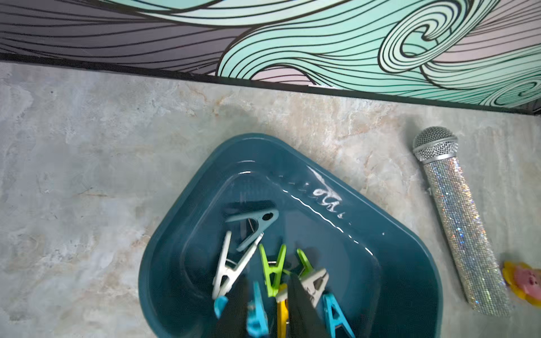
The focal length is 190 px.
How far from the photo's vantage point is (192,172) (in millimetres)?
215

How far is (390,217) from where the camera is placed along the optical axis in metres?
0.186

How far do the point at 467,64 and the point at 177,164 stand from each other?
1.497 ft

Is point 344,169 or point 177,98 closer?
point 177,98

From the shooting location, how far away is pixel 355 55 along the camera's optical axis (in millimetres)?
269

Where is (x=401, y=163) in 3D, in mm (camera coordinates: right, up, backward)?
(205, 11, -289)

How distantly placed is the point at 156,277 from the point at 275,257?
0.113m

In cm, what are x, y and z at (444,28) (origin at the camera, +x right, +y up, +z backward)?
(23.2, 17.5, -24.7)

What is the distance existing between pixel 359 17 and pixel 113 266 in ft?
1.188

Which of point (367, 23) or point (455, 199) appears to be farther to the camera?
point (455, 199)

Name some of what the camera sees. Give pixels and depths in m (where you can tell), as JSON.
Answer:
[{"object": "yellow peg", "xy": [282, 313], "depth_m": 0.195}, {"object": "glitter microphone", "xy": [460, 228], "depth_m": 0.250}, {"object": "blurred blue peg", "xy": [257, 316]}]

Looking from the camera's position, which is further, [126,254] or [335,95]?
[335,95]

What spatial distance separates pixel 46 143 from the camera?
189mm

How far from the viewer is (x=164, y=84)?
23.5 cm

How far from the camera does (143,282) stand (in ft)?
0.426

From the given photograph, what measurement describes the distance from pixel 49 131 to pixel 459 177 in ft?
1.602

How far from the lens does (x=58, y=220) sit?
0.175 m

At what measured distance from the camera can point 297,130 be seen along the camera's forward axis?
26.3 cm
